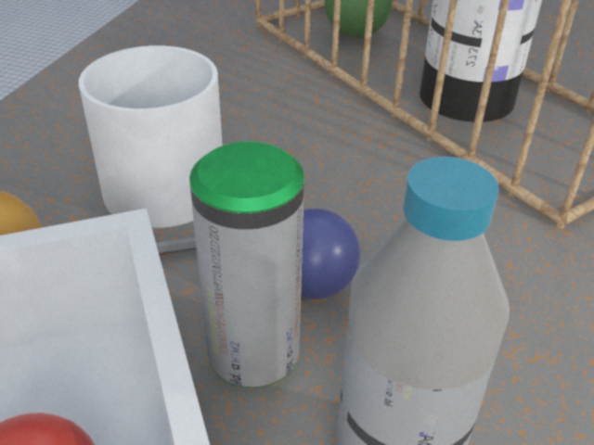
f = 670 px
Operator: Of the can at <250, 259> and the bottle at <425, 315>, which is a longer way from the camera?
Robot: the can
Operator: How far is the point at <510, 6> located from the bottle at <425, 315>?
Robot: 38.0cm
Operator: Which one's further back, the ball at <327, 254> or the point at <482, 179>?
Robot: the ball at <327, 254>
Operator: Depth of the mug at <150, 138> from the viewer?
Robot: 43.3cm
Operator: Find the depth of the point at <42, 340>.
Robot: 39.7cm
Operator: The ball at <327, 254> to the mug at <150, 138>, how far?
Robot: 13.9cm
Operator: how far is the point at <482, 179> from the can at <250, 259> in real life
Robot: 12.2cm
